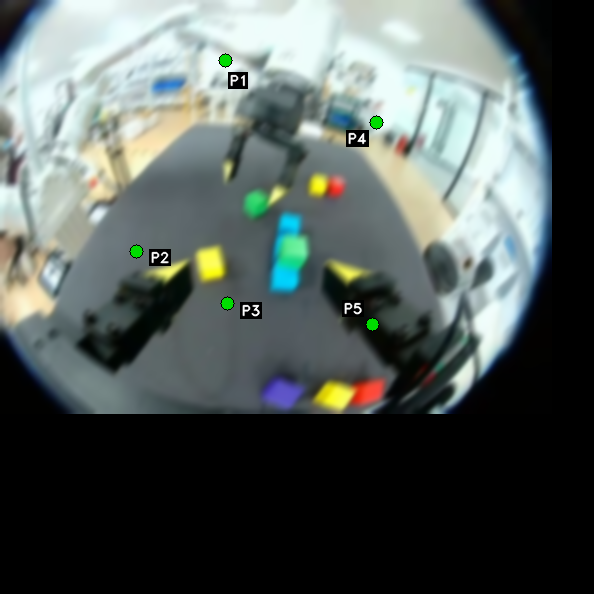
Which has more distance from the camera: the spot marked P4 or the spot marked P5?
spot marked P4

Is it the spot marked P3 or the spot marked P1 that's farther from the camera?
spot marked P1

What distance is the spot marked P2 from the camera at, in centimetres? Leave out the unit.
22.3

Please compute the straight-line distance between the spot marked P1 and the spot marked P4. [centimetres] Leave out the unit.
395.0

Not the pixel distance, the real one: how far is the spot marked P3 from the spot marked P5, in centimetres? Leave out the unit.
19.1

